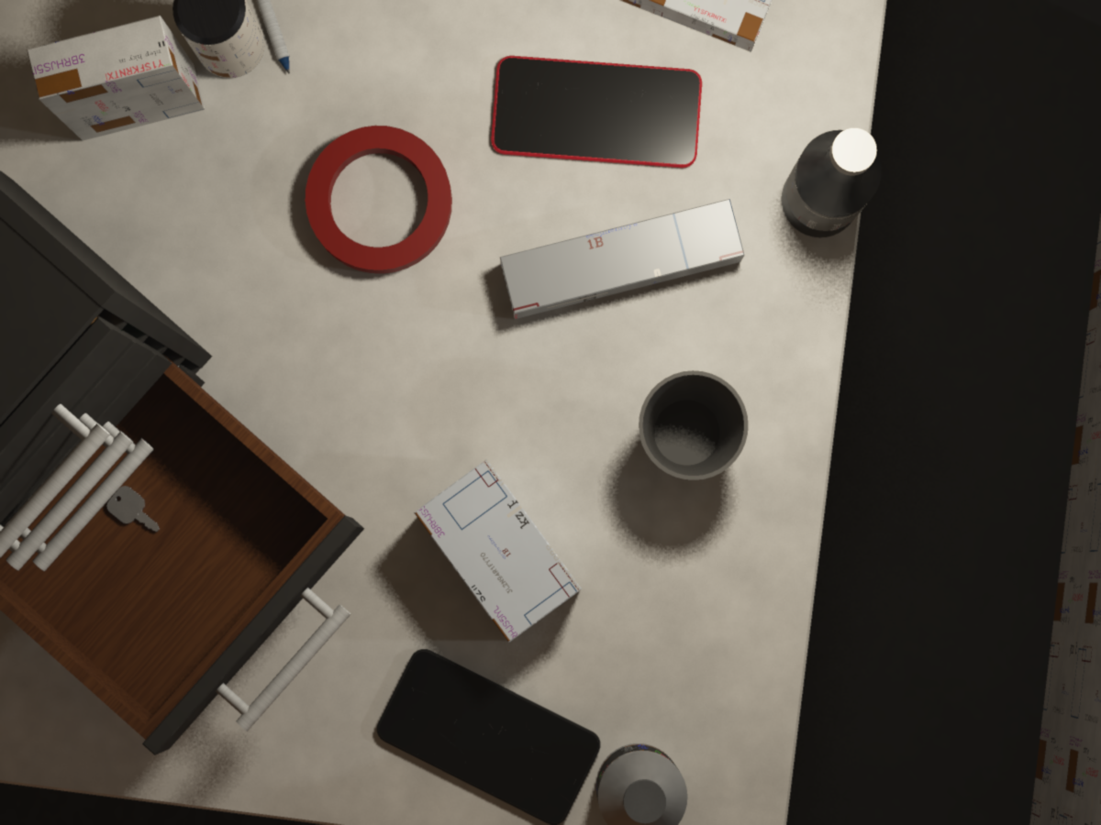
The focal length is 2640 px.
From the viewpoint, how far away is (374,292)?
2.029 m

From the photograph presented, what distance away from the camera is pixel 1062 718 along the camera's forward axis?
270.4 cm

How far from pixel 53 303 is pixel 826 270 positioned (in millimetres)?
683

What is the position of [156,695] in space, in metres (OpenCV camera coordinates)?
(-0.284, 0.204, 1.906)

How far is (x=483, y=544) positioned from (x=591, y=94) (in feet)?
1.185

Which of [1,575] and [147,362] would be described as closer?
[147,362]

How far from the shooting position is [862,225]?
284.3cm

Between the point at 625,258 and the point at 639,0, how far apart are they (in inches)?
7.93

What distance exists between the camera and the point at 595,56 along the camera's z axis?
2.041 meters

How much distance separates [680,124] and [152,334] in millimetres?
481

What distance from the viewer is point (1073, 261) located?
2.841 metres

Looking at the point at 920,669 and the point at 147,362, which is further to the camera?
the point at 920,669

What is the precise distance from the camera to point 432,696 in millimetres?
2001

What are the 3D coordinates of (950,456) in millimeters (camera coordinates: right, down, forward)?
(428, 48, 2827)

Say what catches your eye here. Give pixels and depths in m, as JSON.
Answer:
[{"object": "phone", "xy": [596, 112], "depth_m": 2.029}]

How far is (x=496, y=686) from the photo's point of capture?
6.566ft

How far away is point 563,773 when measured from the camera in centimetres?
199.7

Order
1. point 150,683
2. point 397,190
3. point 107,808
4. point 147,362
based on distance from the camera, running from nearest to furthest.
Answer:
point 147,362 < point 150,683 < point 397,190 < point 107,808
